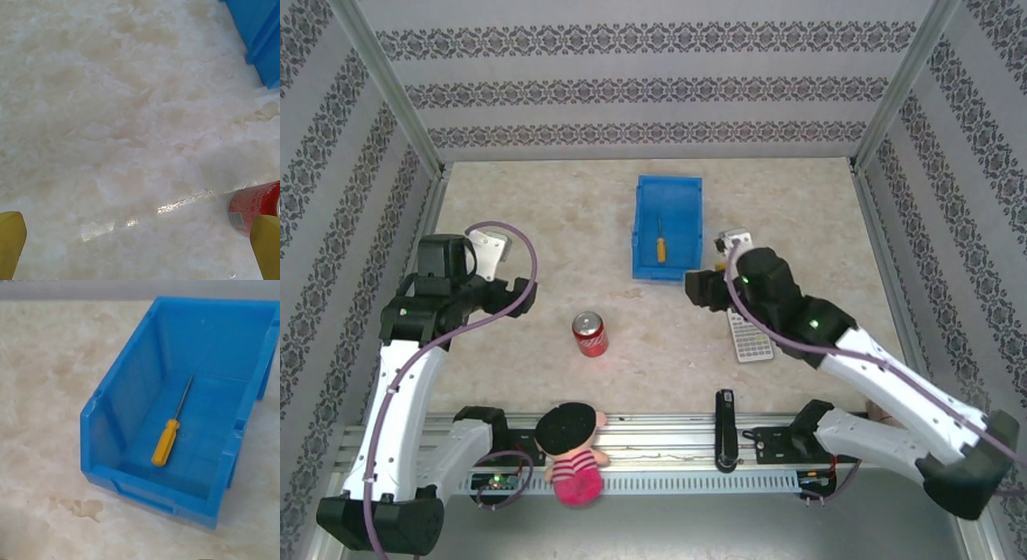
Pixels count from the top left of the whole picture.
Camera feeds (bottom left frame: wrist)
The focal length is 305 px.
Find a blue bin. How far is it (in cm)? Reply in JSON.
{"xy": [109, 419], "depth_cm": 34.6}
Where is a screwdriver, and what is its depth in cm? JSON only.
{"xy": [167, 440], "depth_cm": 37.3}
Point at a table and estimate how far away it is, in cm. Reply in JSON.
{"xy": [8, 411], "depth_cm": 51.5}
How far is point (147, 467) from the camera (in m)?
0.383
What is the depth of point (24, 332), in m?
0.638
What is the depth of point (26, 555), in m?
0.366
